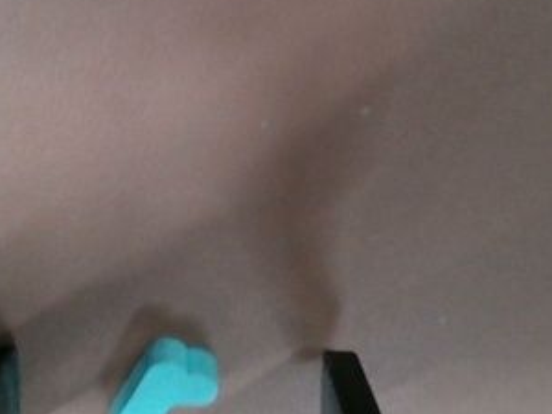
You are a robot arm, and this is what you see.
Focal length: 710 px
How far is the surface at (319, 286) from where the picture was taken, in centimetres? 15.4
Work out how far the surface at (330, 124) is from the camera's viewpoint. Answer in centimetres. 13.8
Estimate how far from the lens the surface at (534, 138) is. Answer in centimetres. 14.6
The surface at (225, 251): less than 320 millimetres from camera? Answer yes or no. yes
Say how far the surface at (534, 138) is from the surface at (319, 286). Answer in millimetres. 53
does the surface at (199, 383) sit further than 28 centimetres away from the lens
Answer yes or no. no
